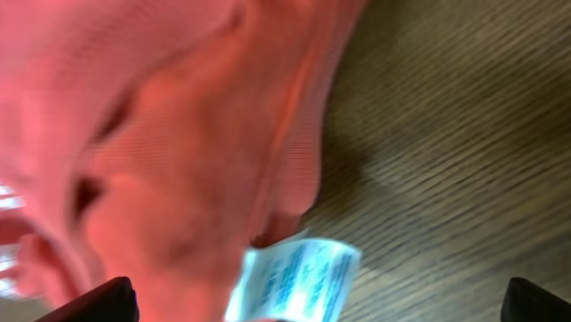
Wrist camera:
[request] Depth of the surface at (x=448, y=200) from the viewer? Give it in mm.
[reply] 133 mm
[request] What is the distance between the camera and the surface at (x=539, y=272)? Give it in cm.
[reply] 12.5 cm
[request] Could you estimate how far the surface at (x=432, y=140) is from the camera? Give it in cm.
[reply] 13.1 cm
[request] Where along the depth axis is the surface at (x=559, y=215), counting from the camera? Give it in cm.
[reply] 11.9 cm
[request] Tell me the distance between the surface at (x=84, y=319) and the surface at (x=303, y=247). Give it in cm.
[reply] 8.4 cm
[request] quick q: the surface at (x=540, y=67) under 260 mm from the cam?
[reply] Yes
